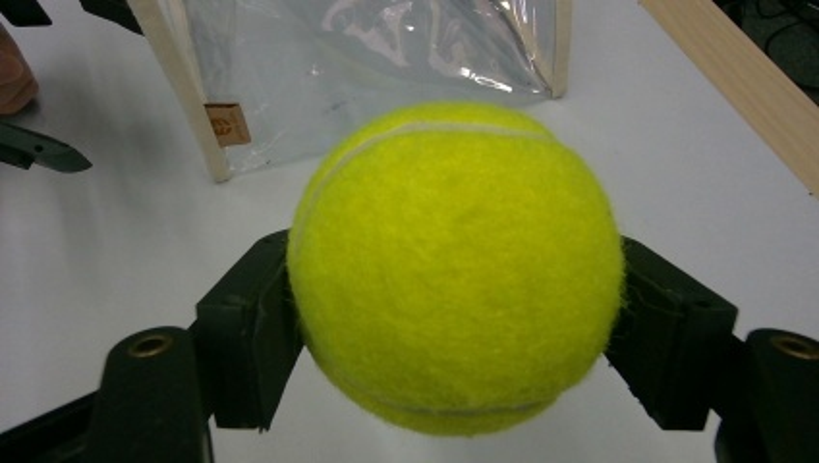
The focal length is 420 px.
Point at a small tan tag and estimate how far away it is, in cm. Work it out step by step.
Location: (226, 126)
Opposite edges: (214, 128), (243, 118)
Size in pixels = sqrt((243 - 214)^2 + (128 - 118)^2) = 31 px
Actual size ≈ 1.7 cm
Depth = focal length * actual size / size in pixels = 420 * 1.7 / 31 = 23.0 cm
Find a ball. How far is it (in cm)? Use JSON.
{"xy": [454, 263], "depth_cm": 6.2}
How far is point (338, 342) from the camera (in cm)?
6.8
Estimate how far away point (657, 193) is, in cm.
27.9
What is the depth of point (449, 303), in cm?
6.1
